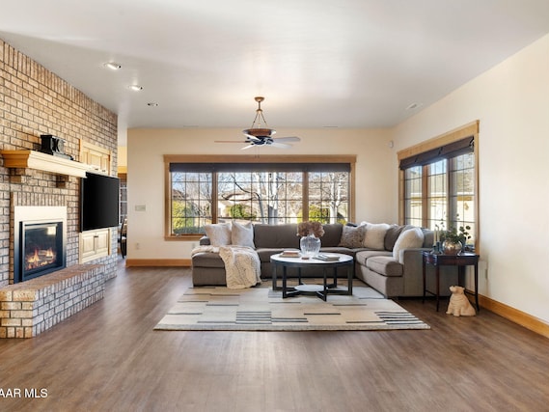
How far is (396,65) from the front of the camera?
4363 millimetres

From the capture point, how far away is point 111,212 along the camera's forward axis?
631cm

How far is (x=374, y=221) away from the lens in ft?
26.5

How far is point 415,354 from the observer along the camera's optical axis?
3148mm

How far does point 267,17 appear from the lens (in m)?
3.19

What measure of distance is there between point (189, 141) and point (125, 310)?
427 centimetres

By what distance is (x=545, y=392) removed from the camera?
2.53 m

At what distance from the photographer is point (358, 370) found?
111 inches

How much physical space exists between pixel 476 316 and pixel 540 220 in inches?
48.2

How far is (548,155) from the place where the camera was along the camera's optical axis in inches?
145

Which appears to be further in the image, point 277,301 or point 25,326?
point 277,301

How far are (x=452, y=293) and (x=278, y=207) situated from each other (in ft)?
13.9

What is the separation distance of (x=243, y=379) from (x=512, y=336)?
8.46ft

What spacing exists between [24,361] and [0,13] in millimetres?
2775

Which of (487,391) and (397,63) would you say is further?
(397,63)

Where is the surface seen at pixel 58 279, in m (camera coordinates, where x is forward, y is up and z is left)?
(4.10, -0.78, 2.30)

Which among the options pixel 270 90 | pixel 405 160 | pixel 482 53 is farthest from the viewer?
pixel 405 160

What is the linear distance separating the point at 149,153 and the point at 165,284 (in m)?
3.05

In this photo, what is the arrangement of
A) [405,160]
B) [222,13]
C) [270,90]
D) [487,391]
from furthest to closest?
[405,160], [270,90], [222,13], [487,391]

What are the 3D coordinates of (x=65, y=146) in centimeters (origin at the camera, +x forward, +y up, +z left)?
(498, 77, 270)

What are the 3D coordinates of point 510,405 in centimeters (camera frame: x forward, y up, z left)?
(235, -117, -138)

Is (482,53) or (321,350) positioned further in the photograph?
(482,53)

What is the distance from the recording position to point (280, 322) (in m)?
3.92
